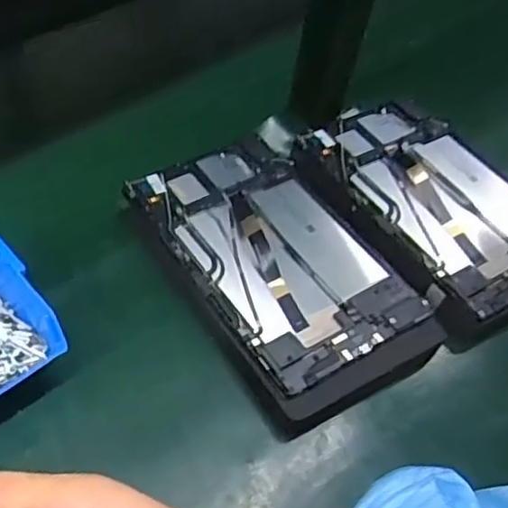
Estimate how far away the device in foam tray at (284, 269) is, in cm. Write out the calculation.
Endpoints: (200, 157), (368, 397)
Real size ≈ 24.6 cm
Size in the image = sqrt((368 - 200)^2 + (397 - 157)^2) = 293 px
Focal length ≈ 640 px
Distance from the camera = focal length * real size / size in the image = 640 * 24.6 / 293 = 53.7 cm
